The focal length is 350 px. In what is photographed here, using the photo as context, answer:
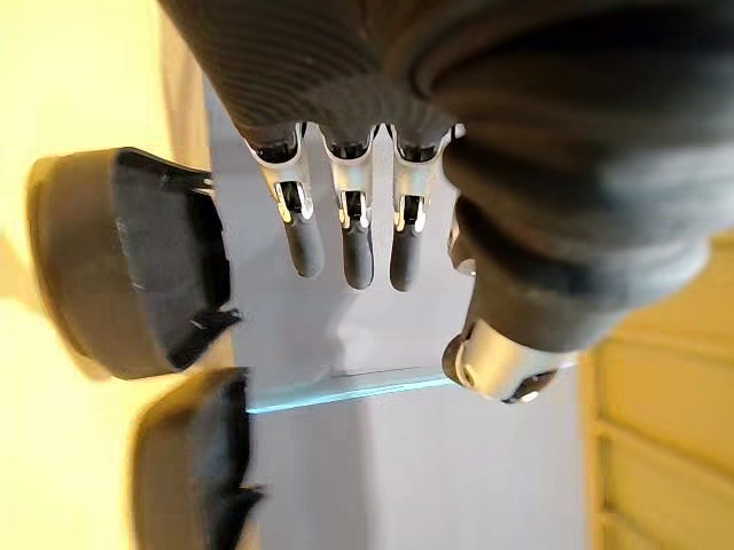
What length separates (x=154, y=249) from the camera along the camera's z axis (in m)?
0.244

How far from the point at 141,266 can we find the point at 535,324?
0.787 ft

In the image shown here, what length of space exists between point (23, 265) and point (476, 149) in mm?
213

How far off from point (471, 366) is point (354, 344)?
74.5 cm

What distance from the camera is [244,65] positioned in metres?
0.069

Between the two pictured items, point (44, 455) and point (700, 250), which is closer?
point (700, 250)

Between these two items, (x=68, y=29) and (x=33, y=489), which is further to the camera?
(x=68, y=29)

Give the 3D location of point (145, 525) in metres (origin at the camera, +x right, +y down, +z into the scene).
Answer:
(-0.142, 0.147, 0.212)

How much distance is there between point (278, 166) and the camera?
0.128 meters

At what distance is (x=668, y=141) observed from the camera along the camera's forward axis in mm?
43

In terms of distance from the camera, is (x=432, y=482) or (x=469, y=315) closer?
(x=469, y=315)

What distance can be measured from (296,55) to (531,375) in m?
0.086

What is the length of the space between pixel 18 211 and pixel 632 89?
0.238m

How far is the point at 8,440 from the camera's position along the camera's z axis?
0.147 meters

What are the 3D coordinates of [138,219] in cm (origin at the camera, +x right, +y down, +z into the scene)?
(-15.4, -4.4, 22.4)

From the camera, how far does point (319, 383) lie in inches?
31.94

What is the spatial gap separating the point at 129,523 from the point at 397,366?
0.644 meters

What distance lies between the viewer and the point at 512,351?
0.080m

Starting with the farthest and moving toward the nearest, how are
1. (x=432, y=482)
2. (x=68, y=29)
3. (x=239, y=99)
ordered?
(x=432, y=482), (x=68, y=29), (x=239, y=99)

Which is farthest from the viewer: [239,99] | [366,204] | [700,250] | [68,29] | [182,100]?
[182,100]

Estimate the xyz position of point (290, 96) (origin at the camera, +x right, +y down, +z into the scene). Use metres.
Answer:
(-0.019, -0.043, 0.078)

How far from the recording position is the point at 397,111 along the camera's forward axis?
0.083 meters

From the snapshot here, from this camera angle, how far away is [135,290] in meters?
0.178
